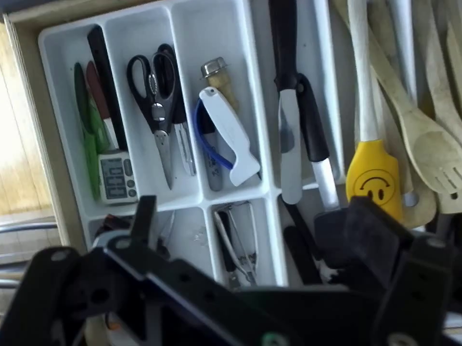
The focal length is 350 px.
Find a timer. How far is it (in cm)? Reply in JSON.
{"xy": [117, 178], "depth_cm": 54.5}
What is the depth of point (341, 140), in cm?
45.9
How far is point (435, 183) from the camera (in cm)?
41.9
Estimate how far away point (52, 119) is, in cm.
51.0
